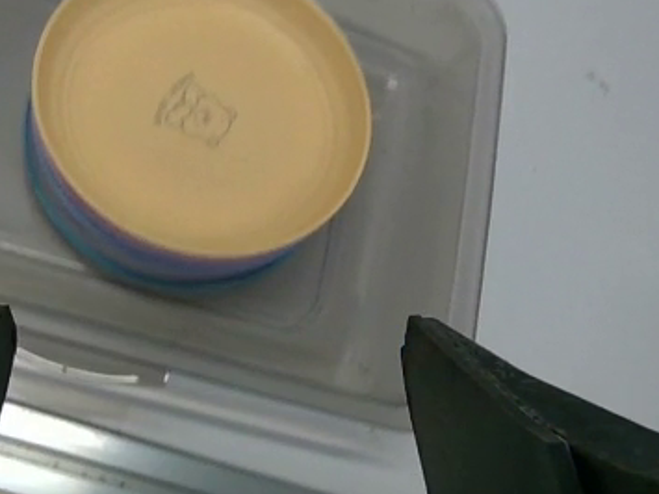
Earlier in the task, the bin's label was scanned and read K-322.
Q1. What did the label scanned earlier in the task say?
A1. The label read K-322.

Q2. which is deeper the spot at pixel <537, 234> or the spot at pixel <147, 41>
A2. spot at pixel <537, 234>

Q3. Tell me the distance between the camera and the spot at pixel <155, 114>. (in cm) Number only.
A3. 41.7

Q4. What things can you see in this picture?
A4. Stacked plates, clear plastic bin, dark gripper fingers, pale surface

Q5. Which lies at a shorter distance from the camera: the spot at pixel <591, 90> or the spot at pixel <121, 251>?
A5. spot at pixel <121, 251>

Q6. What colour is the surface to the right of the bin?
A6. Pale grey or white

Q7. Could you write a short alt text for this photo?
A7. A stack of colourful round plates sits in a clear plastic bin, seen from a camera beside dark gripper fingers.

